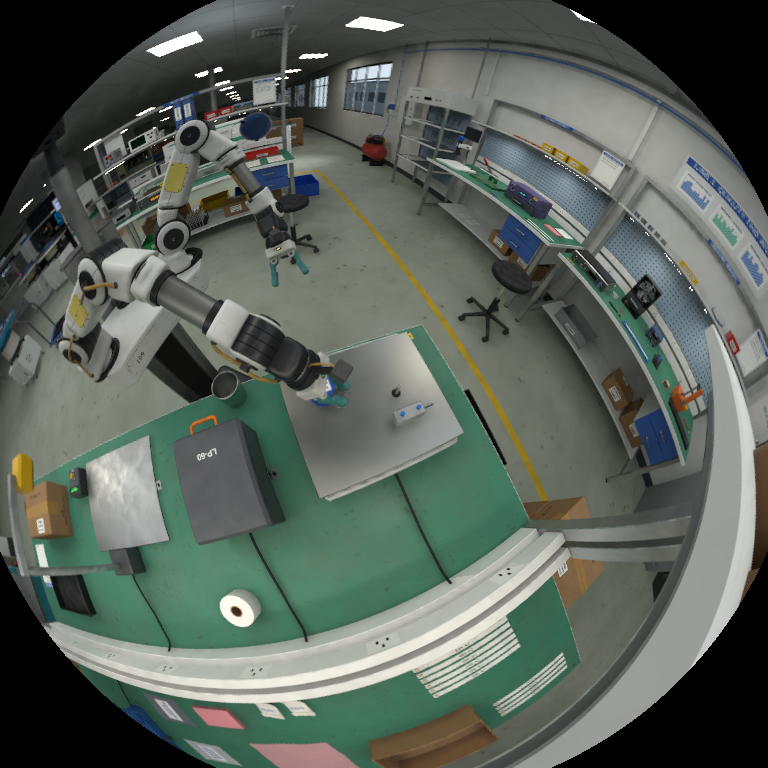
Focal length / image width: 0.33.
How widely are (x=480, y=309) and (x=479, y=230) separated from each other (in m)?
1.211

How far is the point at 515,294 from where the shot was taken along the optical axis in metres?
1.967

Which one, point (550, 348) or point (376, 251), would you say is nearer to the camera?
point (550, 348)

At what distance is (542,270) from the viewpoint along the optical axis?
1980 millimetres

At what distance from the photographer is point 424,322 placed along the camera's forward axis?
1896 millimetres

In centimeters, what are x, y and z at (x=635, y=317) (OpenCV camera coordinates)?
(195.6, -51.7, 121.3)

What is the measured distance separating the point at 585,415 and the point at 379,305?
2.053 metres

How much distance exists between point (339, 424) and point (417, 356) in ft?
0.867

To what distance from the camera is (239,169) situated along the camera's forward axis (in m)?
0.369

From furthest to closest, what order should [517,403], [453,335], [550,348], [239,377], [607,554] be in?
[550,348] > [453,335] > [517,403] > [239,377] > [607,554]

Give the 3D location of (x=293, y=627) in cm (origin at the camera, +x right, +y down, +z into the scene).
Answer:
(-22.2, 59.7, 38.3)

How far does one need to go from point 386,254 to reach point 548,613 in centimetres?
271.9

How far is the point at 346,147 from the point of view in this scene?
14.489 feet

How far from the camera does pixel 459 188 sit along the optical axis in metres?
2.673

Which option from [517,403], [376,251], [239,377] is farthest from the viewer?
[376,251]

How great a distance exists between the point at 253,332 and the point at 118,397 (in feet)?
7.377

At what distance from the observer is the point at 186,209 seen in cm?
195.3

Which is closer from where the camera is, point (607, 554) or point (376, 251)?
point (607, 554)

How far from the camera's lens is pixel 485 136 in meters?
1.796

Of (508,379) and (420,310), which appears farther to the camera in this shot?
(420,310)

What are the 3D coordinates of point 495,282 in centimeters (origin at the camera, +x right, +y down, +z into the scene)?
(115.4, -105.1, 229.5)

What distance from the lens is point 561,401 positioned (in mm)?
1766

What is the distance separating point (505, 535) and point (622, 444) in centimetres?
235.2
